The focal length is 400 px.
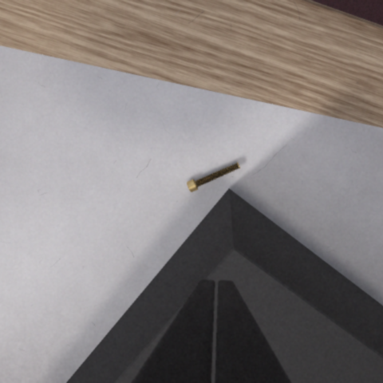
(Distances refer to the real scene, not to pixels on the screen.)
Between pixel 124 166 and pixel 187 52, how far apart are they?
0.084 metres

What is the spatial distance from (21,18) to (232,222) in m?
0.176

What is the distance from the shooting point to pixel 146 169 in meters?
0.269

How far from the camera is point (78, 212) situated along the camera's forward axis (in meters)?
0.282

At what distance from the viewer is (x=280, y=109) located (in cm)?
25.1

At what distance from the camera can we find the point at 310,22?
0.236 m

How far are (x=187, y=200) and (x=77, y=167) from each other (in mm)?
76

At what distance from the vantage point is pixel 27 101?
0.261 meters

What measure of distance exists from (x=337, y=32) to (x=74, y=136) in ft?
0.577

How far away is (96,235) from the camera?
28.6 centimetres

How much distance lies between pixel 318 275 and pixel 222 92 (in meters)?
0.127

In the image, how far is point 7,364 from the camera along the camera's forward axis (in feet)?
1.065

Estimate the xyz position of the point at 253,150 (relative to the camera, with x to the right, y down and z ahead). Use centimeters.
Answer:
(4.1, -2.7, 26.0)

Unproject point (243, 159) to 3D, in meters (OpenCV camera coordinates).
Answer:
(0.034, -0.021, 0.263)

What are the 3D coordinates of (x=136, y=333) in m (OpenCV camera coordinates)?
(-0.032, 0.082, 0.235)

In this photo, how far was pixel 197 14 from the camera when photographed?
239 millimetres

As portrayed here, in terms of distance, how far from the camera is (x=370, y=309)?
0.255m
